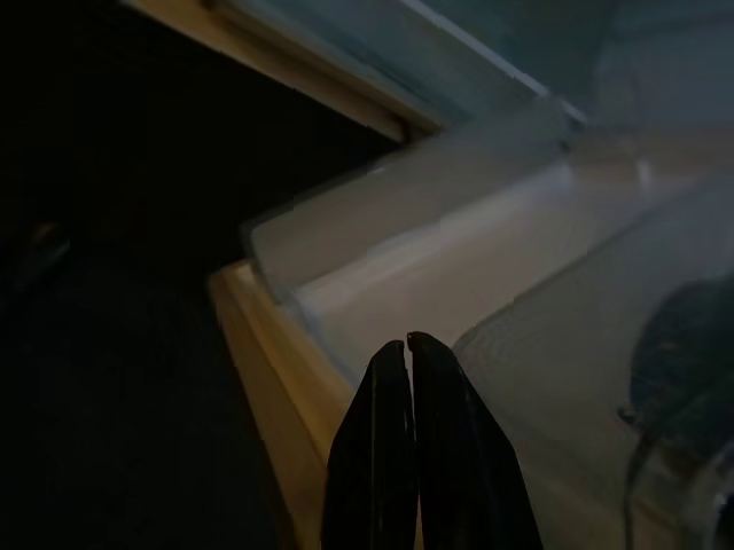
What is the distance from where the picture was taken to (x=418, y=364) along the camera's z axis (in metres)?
0.091

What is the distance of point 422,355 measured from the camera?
92mm

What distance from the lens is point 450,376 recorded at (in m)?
0.085

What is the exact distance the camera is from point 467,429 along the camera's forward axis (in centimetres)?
7.4

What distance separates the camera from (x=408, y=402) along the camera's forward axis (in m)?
0.083

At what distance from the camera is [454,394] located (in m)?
0.081

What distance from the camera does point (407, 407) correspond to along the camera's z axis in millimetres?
82
